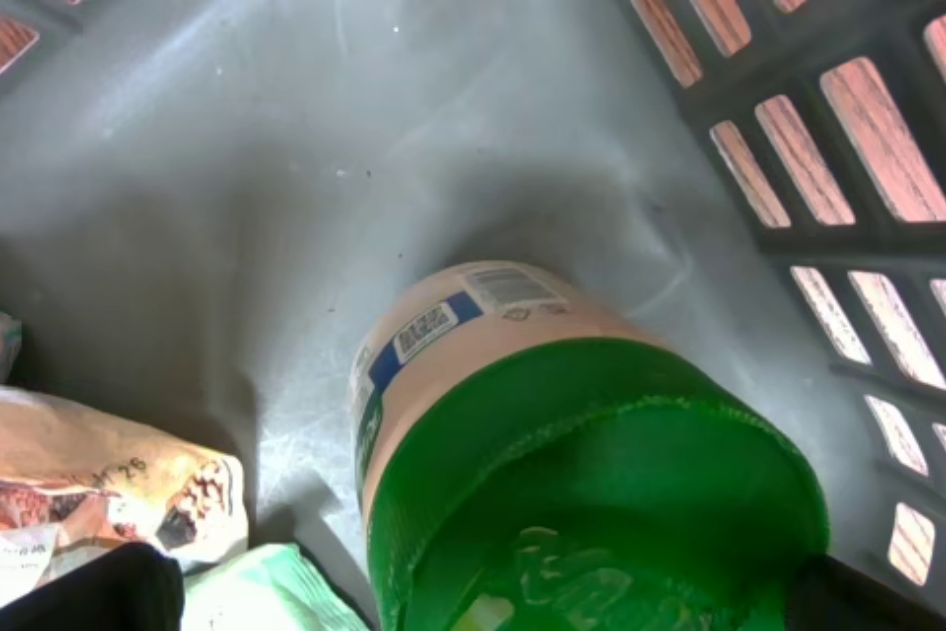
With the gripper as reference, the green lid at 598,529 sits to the right.
